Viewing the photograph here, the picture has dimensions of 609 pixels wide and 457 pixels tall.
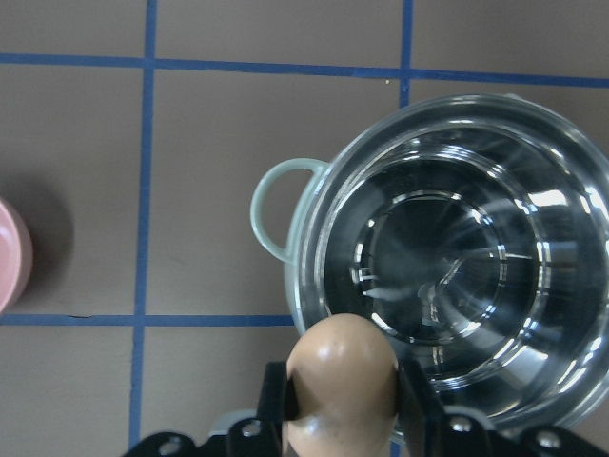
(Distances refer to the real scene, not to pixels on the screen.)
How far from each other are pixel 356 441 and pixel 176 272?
292 millimetres

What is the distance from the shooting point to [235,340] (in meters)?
0.403

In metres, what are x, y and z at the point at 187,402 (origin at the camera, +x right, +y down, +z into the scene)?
(-0.109, 0.158, 0.398)

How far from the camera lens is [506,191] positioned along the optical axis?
36.3cm

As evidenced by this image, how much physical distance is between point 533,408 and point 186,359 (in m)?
0.282

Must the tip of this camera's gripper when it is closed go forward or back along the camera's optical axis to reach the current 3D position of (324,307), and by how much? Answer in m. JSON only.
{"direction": "forward", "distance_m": 0.128}

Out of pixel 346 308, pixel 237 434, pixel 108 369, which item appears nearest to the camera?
pixel 237 434

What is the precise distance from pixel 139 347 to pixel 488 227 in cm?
32.8

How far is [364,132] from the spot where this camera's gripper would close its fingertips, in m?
0.180

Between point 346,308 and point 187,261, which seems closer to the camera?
point 346,308

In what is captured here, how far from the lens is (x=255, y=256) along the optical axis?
0.406m

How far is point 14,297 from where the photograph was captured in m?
0.348

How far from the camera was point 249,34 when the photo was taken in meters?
0.413

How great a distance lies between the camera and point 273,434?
0.111 meters

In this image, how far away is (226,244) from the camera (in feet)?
1.329

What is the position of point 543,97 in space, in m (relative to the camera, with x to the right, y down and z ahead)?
(0.229, -0.127, 0.428)

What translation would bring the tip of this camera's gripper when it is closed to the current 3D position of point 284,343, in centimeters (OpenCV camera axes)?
(-3.4, 4.8, 24.6)

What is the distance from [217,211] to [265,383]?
0.282 m

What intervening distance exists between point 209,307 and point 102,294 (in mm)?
97

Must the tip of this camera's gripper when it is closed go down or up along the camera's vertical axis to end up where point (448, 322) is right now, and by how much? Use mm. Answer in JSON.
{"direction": "down", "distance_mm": 25}

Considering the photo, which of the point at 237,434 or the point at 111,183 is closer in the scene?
the point at 237,434

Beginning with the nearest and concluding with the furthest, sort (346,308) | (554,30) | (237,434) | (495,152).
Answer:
(237,434)
(495,152)
(346,308)
(554,30)

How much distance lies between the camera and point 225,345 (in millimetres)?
402

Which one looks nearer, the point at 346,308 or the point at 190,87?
the point at 346,308

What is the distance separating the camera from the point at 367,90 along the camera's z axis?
0.418 m

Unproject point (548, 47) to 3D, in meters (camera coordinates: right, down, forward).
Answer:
(0.235, -0.177, 0.430)

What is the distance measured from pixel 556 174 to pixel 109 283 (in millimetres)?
378
